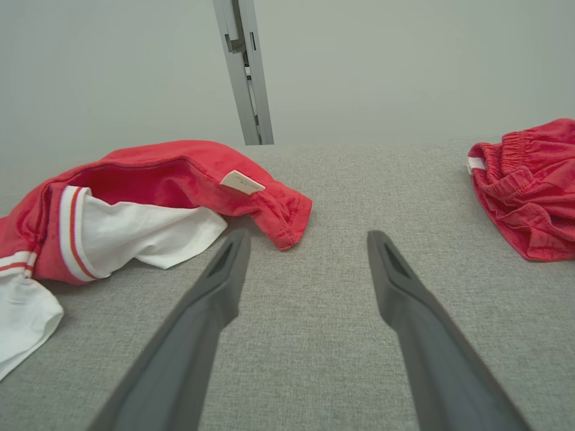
Tell me the distance from the viewpoint to the surface at (240,255). Roughly is fine. 10 cm.
From the camera's point of view, which is nearer: the surface at (511,46) or the surface at (140,290)? The surface at (140,290) is nearer the lens.
Give me the range from the camera to the surface at (181,238). Roughly is fine. It's 25 cm away.
The surface at (240,255) from the surface at (188,275), distance? Roughly is fine. Just about 16 cm.
Please report how much more distance separates the camera from the surface at (76,109) than from the surface at (209,222). Roughly is fine. Approximately 51 cm.
I'd like to know the distance between the surface at (209,222) and the surface at (511,46). Roughly is fine. Somewhere around 72 cm.
Camera distance of the surface at (188,275)? Roughly is fine. Depth: 24 cm.
Judging from the image, how far is the surface at (140,290) from the surface at (181,238)? Roughly is fine. Best guess: 5 cm.
